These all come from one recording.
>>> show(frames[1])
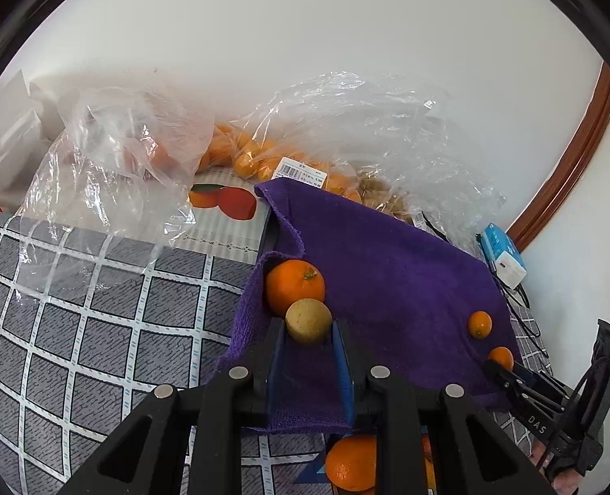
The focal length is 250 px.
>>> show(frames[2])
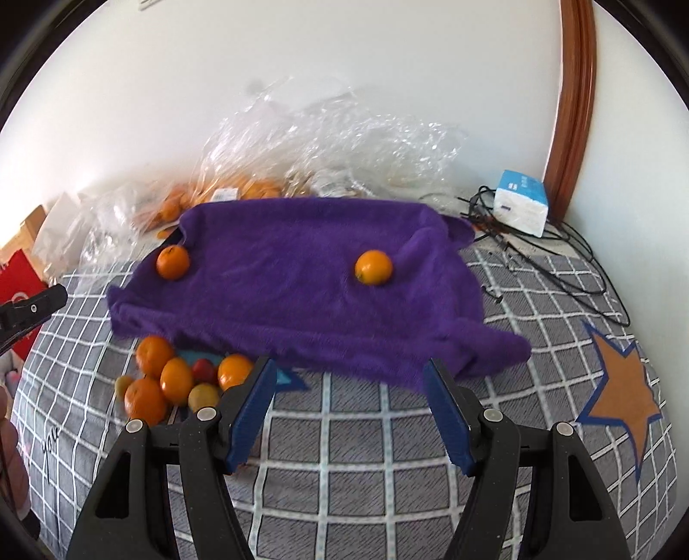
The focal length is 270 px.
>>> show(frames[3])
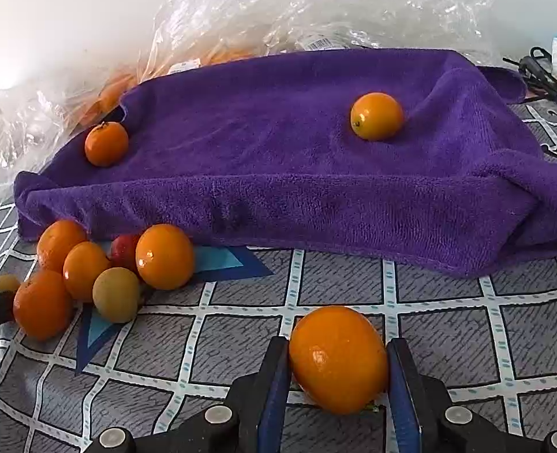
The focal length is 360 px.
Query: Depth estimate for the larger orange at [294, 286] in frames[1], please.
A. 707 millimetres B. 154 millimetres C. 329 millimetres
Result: B. 154 millimetres
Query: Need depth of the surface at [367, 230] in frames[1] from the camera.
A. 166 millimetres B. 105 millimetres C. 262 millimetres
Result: C. 262 millimetres
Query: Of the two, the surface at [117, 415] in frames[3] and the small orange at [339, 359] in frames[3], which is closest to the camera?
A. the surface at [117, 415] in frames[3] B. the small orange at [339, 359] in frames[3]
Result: B. the small orange at [339, 359] in frames[3]
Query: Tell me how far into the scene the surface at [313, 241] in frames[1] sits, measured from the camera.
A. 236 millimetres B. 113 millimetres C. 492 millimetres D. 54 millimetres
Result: A. 236 millimetres
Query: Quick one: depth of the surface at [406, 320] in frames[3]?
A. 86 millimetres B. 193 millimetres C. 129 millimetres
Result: C. 129 millimetres
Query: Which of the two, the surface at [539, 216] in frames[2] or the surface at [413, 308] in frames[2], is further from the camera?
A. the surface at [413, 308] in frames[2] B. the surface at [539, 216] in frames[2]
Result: B. the surface at [539, 216] in frames[2]
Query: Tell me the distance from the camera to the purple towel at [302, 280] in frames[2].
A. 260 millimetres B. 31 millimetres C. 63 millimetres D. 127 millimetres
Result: A. 260 millimetres
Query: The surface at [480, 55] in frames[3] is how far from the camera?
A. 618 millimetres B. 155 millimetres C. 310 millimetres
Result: C. 310 millimetres
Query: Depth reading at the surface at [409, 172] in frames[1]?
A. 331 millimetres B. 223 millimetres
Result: A. 331 millimetres
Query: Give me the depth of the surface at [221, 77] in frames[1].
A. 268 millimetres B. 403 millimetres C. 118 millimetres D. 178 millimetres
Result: A. 268 millimetres
